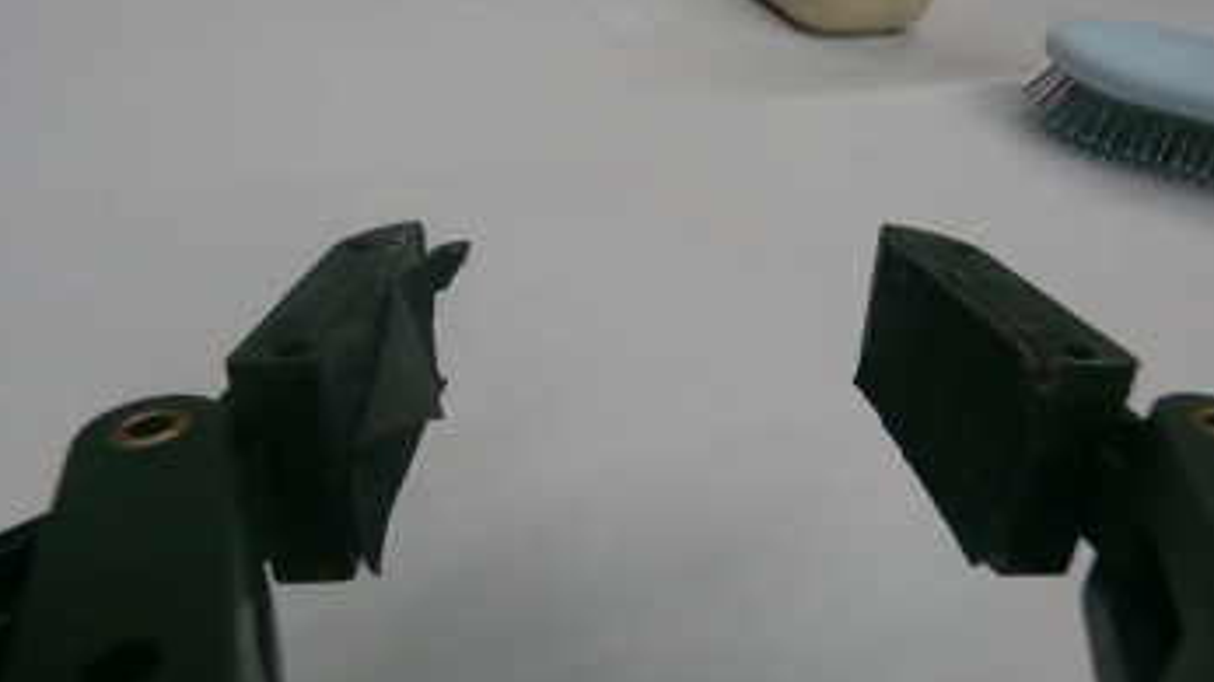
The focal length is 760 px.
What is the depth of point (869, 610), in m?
0.150
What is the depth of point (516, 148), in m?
0.252
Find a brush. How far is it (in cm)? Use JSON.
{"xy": [1170, 99], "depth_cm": 28.0}
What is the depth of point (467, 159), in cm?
24.3
